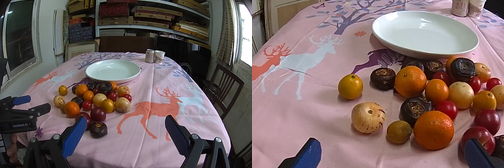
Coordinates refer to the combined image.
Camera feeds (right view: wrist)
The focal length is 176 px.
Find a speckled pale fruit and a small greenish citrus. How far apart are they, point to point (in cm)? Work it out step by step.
Speckled pale fruit: pixel (368, 117), depth ≈ 20.1 cm
Small greenish citrus: pixel (398, 131), depth ≈ 19.8 cm
Offset in the image plane ≈ 3.9 cm
Depth offset = 20.1 - 19.8 = 0.3 cm
Total distance = √(offset in the image plane² + depth offset²) = √(3.9² + 0.3²) = 3.9 cm
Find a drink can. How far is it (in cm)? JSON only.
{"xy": [460, 4], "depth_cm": 57.4}
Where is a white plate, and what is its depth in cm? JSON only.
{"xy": [425, 36], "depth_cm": 42.4}
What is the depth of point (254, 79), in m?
0.275
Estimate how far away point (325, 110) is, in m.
0.240
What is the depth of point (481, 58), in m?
0.369
